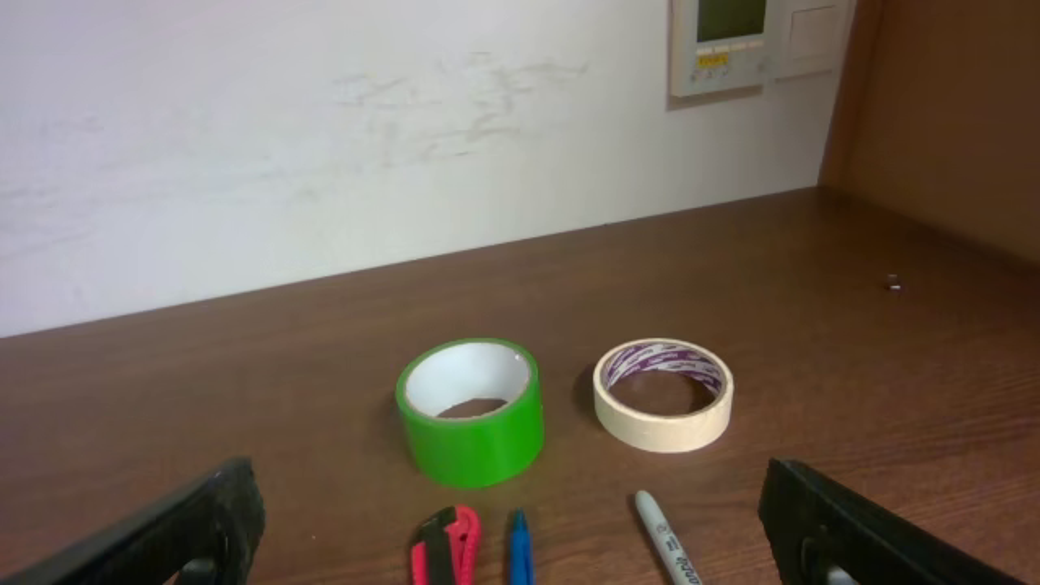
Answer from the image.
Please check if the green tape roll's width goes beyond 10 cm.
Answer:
No
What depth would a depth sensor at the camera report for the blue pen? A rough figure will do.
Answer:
26 cm
